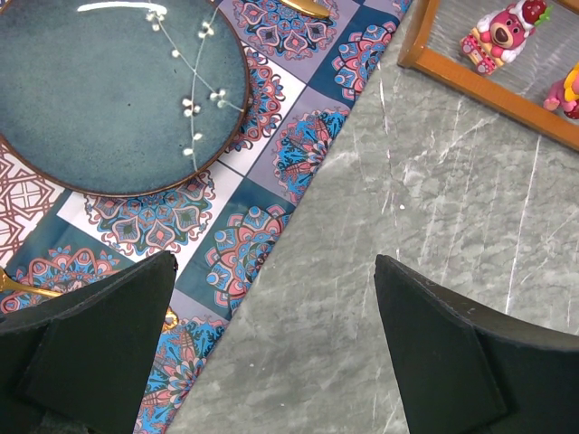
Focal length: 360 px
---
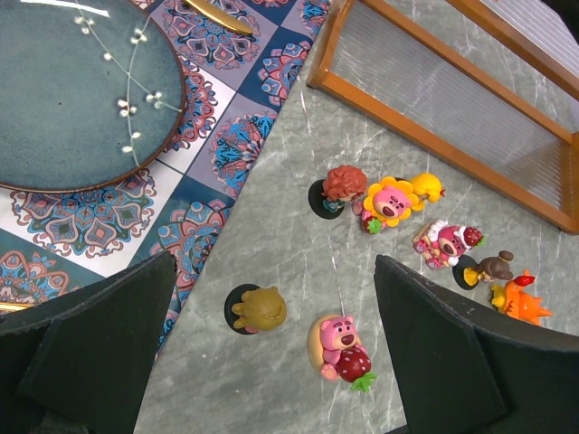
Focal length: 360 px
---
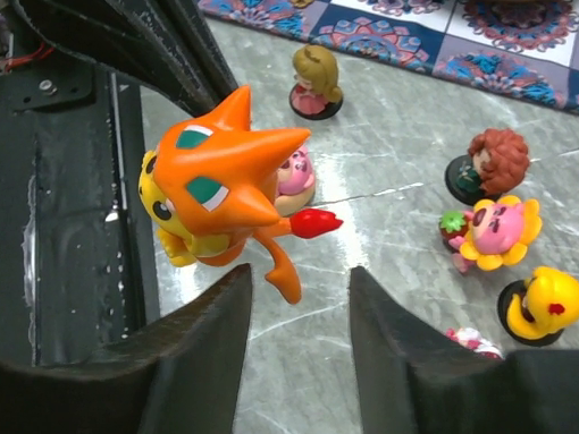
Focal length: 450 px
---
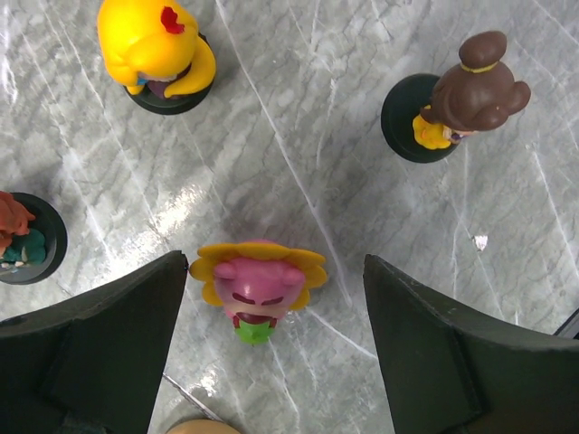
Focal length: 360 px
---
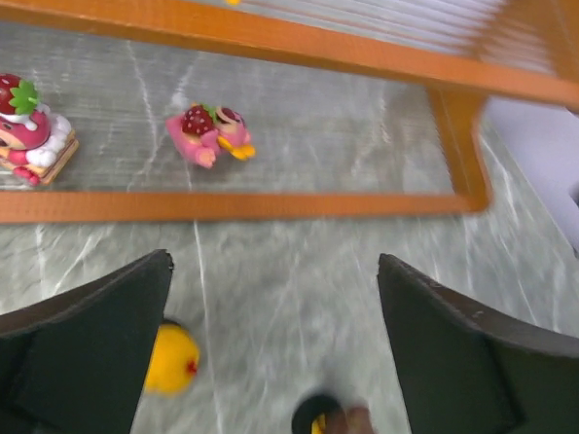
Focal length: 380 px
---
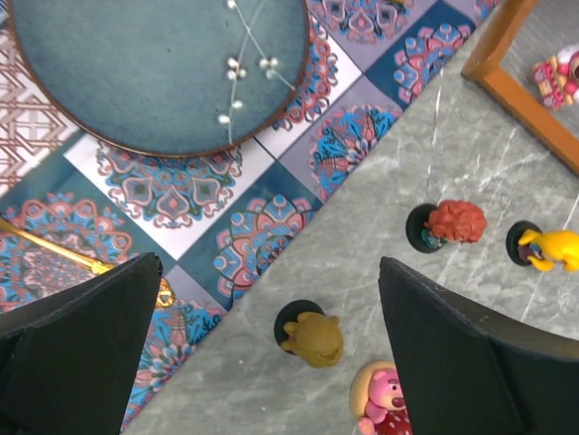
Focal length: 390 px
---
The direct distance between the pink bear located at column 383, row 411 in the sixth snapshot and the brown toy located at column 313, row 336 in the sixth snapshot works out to 10 centimetres.
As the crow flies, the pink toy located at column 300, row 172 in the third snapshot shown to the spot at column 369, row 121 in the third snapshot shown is 10 centimetres.
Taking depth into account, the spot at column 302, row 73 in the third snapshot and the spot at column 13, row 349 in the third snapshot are 28 centimetres apart.
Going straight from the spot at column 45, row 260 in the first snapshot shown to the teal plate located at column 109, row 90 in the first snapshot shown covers 16 centimetres.
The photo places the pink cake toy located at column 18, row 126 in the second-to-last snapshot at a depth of 20 centimetres.
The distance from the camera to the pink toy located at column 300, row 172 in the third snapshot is 32 centimetres.
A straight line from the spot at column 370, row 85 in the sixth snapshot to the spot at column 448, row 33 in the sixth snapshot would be 10 centimetres long.
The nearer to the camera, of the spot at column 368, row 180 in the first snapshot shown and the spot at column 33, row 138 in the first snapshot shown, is the spot at column 33, row 138 in the first snapshot shown.
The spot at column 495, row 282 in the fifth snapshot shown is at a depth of 41 centimetres.
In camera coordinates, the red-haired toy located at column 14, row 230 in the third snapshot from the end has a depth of 15 centimetres.
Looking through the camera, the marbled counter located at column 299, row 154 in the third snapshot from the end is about 19 centimetres away.
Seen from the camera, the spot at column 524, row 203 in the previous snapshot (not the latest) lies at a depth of 47 centimetres.
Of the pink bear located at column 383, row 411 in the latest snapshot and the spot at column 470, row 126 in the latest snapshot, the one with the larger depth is the spot at column 470, row 126 in the latest snapshot.
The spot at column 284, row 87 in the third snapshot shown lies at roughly 40 centimetres from the camera.
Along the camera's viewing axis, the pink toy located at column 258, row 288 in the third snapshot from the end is 14 centimetres out.
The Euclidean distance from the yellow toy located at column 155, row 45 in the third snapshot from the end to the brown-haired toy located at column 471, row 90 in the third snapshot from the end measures 12 centimetres.
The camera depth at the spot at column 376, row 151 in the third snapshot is 36 centimetres.
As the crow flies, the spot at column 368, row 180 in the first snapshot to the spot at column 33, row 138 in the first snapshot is 30 centimetres.
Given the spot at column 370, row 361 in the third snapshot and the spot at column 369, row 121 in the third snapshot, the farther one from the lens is the spot at column 369, row 121 in the third snapshot.
